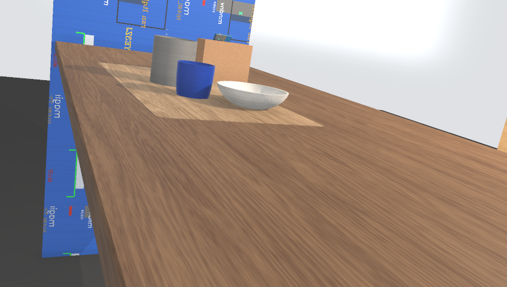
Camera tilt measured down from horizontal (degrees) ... 14
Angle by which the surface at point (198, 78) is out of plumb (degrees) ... 2
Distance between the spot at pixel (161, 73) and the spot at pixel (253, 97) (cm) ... 21.8
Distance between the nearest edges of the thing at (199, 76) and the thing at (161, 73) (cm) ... 4.7
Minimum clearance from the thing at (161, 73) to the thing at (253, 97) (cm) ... 9.4
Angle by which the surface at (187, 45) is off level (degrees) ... 90
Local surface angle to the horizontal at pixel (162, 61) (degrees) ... 90
